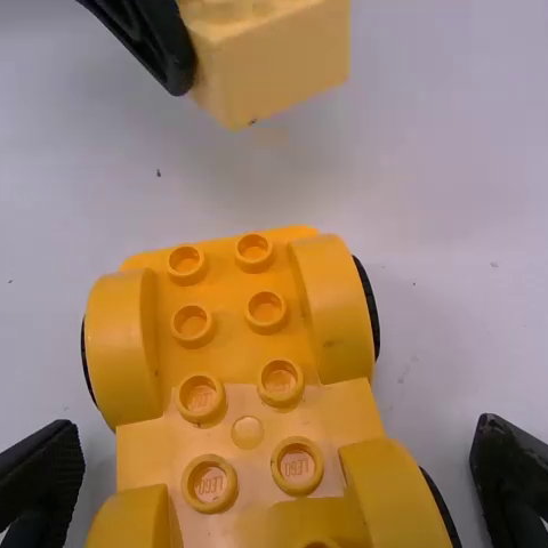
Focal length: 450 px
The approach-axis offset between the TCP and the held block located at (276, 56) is 1.3 in.
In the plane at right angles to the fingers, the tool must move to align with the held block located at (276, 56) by 0.0 in right and 2.9 in up.
